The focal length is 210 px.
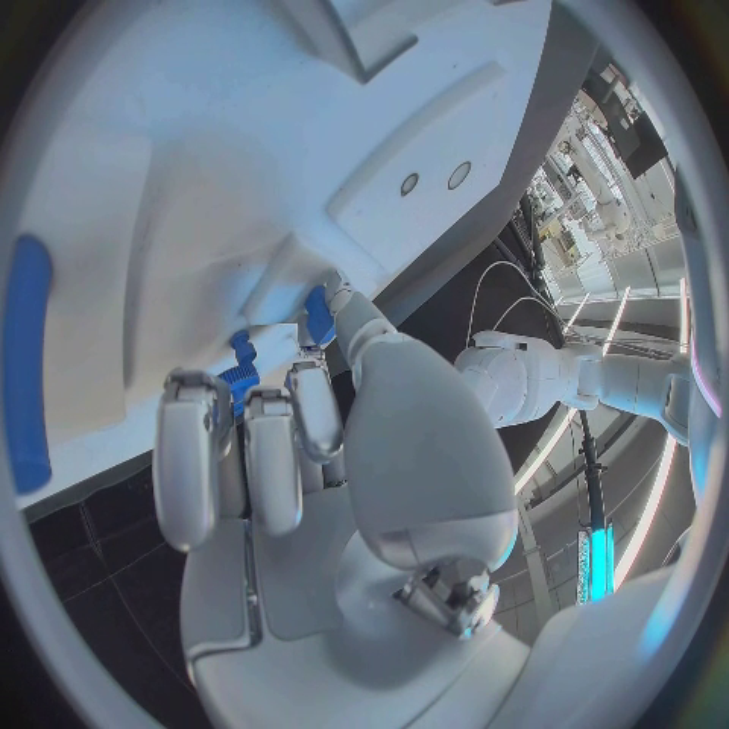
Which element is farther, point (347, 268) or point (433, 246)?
point (433, 246)

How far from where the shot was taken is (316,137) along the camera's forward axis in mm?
54

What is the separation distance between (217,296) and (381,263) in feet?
0.404

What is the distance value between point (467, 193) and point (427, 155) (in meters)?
0.093

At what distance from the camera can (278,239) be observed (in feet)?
0.276

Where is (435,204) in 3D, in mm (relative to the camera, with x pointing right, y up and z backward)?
(57, 95, -127)

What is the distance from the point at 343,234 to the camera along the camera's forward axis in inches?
4.35

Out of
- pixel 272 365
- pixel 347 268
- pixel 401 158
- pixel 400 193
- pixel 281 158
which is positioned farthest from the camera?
pixel 272 365

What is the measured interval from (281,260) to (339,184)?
40 millimetres

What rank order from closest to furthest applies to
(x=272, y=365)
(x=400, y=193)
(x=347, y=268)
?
1. (x=400, y=193)
2. (x=347, y=268)
3. (x=272, y=365)

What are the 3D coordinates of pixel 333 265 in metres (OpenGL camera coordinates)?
(-0.015, 0.051, -0.124)

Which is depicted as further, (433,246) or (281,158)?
(433,246)

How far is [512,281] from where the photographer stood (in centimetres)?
57.0

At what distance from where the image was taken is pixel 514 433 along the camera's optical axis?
0.952 metres

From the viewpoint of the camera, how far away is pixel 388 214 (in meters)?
0.107

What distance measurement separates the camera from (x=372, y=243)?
12.5 cm

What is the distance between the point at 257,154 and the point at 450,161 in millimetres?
107

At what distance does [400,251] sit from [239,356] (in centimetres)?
14.3

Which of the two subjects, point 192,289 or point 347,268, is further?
point 347,268

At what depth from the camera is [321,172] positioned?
6.8 centimetres

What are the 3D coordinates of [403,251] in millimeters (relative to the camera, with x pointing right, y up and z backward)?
(40, 80, -168)

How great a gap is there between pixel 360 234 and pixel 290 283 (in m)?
0.045

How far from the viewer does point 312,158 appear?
0.061 metres
